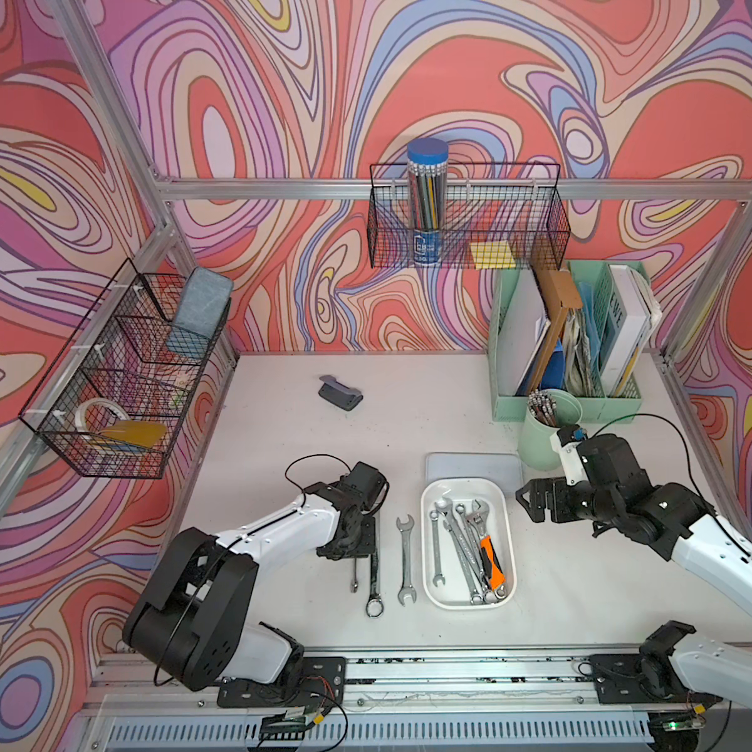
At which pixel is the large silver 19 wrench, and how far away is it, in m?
(445, 507), 0.936 m
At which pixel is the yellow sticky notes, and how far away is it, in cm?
(497, 253), 92.7 cm
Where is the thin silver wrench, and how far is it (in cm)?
(433, 514), 93.0 cm
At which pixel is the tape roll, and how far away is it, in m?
(79, 417), 0.668 m
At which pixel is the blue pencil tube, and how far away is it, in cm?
(427, 198), 77.0 cm
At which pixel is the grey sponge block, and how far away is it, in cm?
(206, 295), 82.3 cm
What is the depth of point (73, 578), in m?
0.724
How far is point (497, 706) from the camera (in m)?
0.736
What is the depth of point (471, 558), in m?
0.873
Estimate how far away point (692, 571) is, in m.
0.526
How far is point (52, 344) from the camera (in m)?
0.661
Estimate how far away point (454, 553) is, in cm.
88.3
